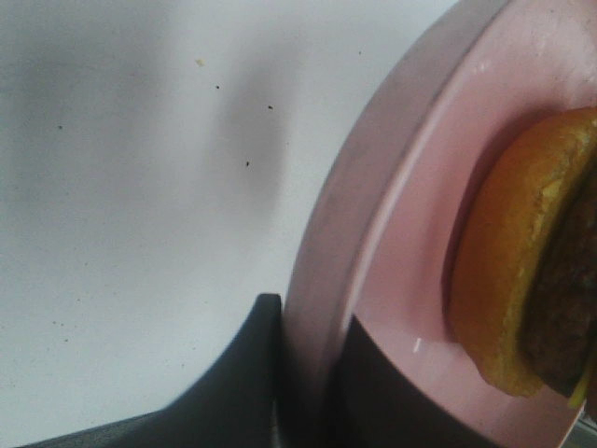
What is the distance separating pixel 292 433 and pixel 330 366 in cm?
1.7

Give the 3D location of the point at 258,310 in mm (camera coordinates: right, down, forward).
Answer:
(-9, 23, 105)

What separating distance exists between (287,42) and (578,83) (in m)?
0.117

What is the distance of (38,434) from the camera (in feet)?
0.554

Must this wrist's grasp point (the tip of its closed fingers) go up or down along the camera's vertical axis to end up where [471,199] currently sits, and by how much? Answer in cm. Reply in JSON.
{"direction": "up", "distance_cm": 3.4}

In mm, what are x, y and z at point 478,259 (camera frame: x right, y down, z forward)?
(56, 16, 145)

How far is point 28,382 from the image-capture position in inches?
6.41

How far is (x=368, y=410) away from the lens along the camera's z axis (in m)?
0.070

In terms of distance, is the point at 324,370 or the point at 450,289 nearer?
the point at 324,370

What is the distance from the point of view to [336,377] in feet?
0.281

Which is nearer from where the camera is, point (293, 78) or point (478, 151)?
point (478, 151)

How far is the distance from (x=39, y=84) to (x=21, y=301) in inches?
2.82

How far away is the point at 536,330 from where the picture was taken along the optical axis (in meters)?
0.139

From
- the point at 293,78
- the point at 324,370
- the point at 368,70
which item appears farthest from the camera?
the point at 368,70

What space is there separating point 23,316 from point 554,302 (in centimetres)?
16.8

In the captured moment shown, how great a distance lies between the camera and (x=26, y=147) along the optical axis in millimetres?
149

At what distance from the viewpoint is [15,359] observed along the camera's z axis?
15.9cm

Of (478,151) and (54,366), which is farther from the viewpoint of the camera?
(54,366)

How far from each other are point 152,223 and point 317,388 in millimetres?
119

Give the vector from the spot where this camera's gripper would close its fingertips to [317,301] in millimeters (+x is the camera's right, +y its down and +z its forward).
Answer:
(3, -14, -33)

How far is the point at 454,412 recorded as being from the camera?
0.170 metres

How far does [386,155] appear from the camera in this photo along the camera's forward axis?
0.084 metres

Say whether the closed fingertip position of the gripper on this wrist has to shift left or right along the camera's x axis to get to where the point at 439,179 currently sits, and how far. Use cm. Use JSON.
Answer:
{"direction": "right", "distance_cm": 4.1}

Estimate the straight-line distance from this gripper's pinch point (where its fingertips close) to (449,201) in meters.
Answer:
0.060

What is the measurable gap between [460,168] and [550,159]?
26 millimetres

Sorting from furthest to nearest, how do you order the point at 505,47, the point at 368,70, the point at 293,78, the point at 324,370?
the point at 368,70
the point at 293,78
the point at 505,47
the point at 324,370

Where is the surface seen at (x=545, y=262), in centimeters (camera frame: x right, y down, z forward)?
(7.3, 1.7, 14.0)
